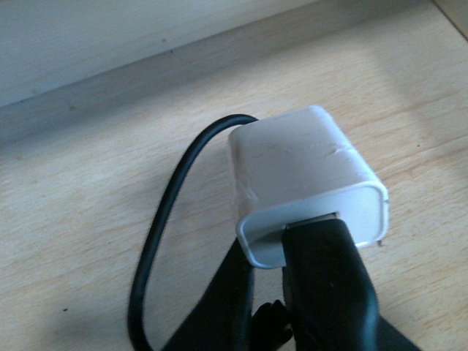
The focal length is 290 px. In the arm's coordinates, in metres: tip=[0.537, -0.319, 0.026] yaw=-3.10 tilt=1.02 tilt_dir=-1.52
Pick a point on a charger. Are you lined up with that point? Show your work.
Charger: at (300, 168)
Where the gripper would land, going straight down: (259, 241)
Error right in the image ≈ 0.009 m
Error up in the image ≈ 0.011 m
Image right, in the arm's axes = (cos(yaw), sin(yaw)) = (cos(-3.10), sin(-3.10)) = (-0.999, -0.042)
Image up, in the arm's axes = (-sin(yaw), cos(yaw)) = (0.042, -0.999)
Move = error right * image right + error up * image up = 0.009 * (-0.999, -0.042) + 0.011 * (0.042, -0.999) = (-0.009, -0.011) m
Goal = tip + move = (0.537, -0.319) + (-0.009, -0.011) = (0.528, -0.330) m
Distance to move = sqrt((-0.009)^2 + (-0.011)^2) = 0.014 m
Lined up (within 0.02 m)? 0.014 < 0.02, so yes
